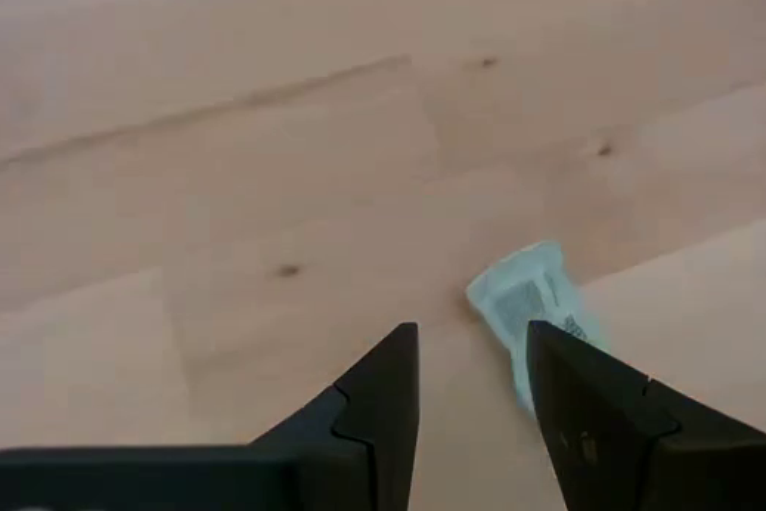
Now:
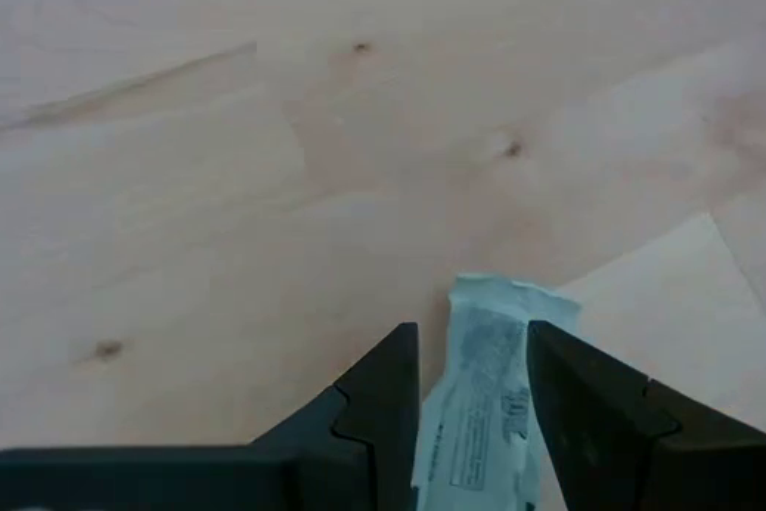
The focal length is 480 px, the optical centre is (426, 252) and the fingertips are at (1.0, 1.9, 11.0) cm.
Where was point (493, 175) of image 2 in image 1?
[587, 170]
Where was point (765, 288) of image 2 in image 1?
out of view
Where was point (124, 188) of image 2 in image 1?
[309, 155]
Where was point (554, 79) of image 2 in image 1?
[645, 95]
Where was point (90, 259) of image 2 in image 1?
[282, 203]
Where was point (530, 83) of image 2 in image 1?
[624, 97]
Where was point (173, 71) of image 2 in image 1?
[346, 73]
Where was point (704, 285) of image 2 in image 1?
out of view
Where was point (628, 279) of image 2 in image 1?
[696, 267]
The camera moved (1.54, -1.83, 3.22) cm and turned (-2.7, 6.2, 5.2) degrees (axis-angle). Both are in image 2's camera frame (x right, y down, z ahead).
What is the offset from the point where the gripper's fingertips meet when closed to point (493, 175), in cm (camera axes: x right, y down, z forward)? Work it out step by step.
In image 1: (587, 170)
Lens distortion: small
Without the rotation = (587, 170) rotated by (2.7, -6.2, -5.2) degrees = (524, 138)
Disparity in y = 138 - 175 = -37 px
Pixels from centre = 138 - 252 = -114 px
Depth = (focal length * move down - pixels from centre * move ahead) / disparity = (480 * (-1.83) - (-114) * 3.22) / (-37) = (-878.4 - (-367.08)) / (-37) = -511.32 / (-37) = 13.8 cm
Right of the camera = (x - centre x) * depth / focal length = (493 - 426) * 13.8 / 480 = 1.9 cm
Down from the camera = (y - centre y) * depth / focal length = (175 - 252) * 13.8 / 480 = -2.2 cm
From the fingertips = (right, down, depth) - fingertips = (1.9, -2.2, 13.8) - (1.0, 1.9, 11.0) = (0.9, -4.1, 2.8) cm
Between the fingers? no
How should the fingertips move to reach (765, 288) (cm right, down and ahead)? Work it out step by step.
In image 1: out of view, so can't triangulate
Estimated depth ≈ 14.6 cm
Right of the camera ≈ 10.5 cm
Down from the camera ≈ 1.1 cm
From the fingertips = (right, down, depth) - fingertips = (10.5, 1.1, 14.6) - (1.0, 1.9, 11.0) = (9.5, -0.8, 3.6) cm
Between the fingers? no
